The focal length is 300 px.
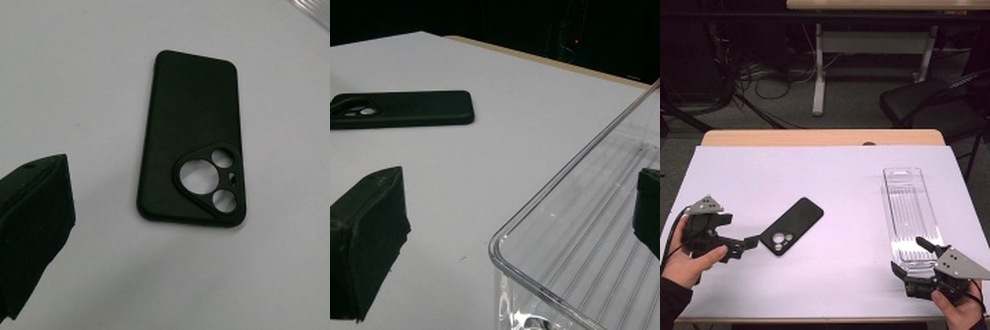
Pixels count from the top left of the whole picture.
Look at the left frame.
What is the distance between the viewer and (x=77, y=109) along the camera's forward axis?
0.807 feet

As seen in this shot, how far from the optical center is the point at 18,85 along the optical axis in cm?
25.0

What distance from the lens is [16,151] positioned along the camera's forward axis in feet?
0.73

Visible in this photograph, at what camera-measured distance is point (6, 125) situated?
0.23 m

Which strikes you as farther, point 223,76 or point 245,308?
point 223,76

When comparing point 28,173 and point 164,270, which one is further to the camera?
point 164,270

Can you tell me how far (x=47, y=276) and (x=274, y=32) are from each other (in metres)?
0.33

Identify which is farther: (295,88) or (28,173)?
(295,88)

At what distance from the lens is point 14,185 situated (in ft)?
0.24

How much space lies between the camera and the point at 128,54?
0.932 ft

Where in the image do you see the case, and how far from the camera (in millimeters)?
[194,129], 237 millimeters

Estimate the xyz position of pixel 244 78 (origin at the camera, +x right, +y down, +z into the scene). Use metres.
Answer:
(0.078, -0.085, 0.288)

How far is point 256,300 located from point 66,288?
0.386ft

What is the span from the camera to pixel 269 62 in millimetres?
305

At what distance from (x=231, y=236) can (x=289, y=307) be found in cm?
5.8

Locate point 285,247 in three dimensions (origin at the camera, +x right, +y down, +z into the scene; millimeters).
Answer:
(87, 59, 207)

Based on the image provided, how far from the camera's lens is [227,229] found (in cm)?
21.0

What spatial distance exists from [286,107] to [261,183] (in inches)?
3.61
